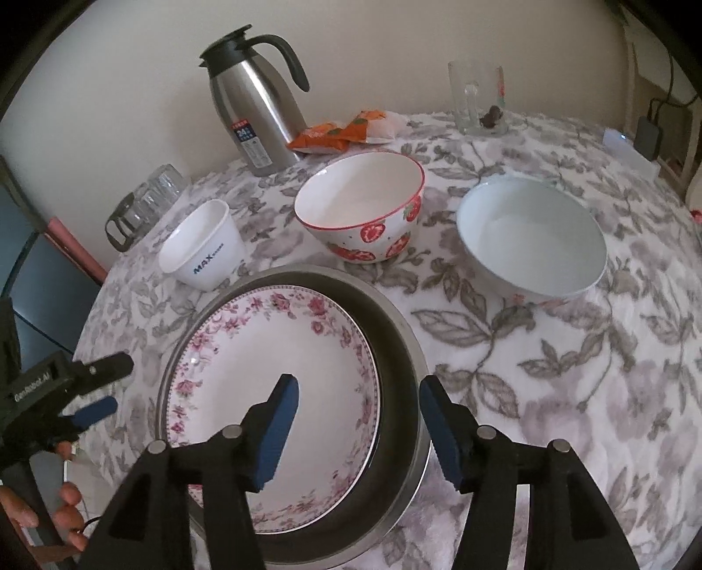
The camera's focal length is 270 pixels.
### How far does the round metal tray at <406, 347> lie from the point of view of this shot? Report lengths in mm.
155 mm

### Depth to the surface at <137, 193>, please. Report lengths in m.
0.479 m

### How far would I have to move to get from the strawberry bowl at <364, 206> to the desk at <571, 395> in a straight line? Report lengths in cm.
25.9 cm

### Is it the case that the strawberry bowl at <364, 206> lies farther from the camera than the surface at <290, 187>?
no

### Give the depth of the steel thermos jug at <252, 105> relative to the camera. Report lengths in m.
0.304 m

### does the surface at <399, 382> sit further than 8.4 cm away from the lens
yes

